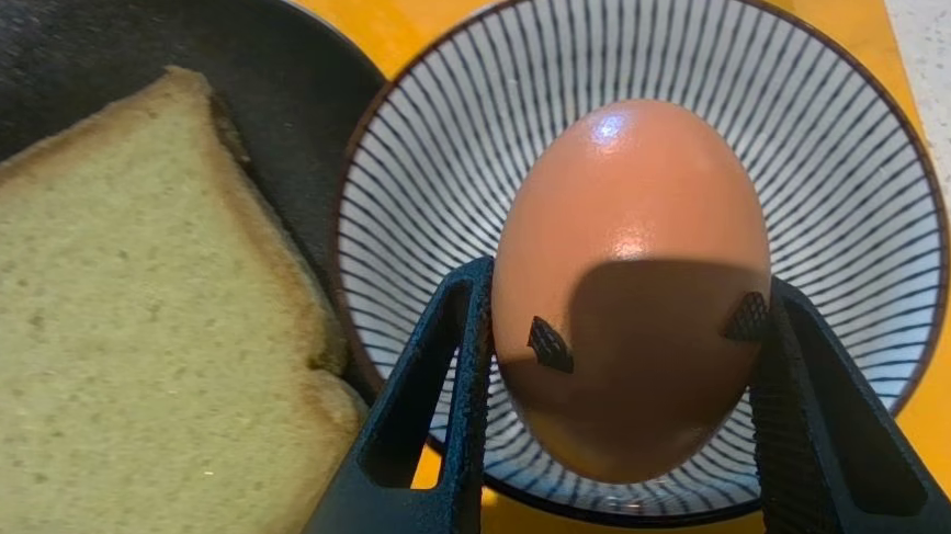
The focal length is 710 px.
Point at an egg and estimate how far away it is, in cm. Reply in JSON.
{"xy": [631, 271], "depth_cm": 9.5}
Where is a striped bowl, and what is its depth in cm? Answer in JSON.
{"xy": [587, 44], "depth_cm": 16.1}
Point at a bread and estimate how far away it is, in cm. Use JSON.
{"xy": [104, 411], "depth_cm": 16.1}
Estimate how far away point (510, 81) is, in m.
0.16
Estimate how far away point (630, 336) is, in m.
0.10
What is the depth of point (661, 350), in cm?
10.2
